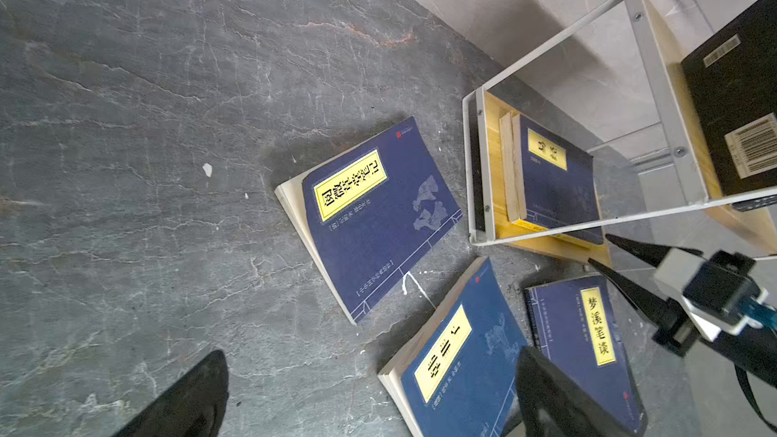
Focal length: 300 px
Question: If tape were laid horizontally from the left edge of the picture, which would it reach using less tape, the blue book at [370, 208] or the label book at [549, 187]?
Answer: The blue book.

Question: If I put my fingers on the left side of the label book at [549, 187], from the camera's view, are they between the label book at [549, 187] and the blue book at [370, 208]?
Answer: Yes.

